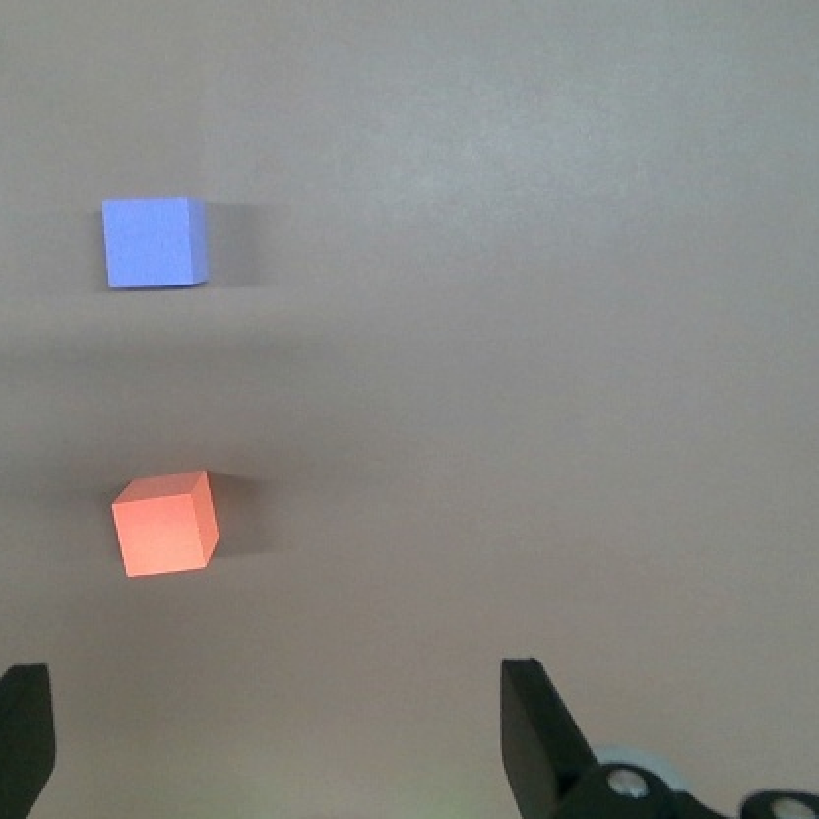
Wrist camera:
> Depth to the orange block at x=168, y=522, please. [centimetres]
It's roughly 57.1 cm from the lens.
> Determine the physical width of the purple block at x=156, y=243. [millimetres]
Probably around 77 mm.
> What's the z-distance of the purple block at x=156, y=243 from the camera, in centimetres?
The purple block at x=156, y=243 sits about 52.3 cm away.
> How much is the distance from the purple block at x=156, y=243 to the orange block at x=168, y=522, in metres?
Looks like 0.206 m.
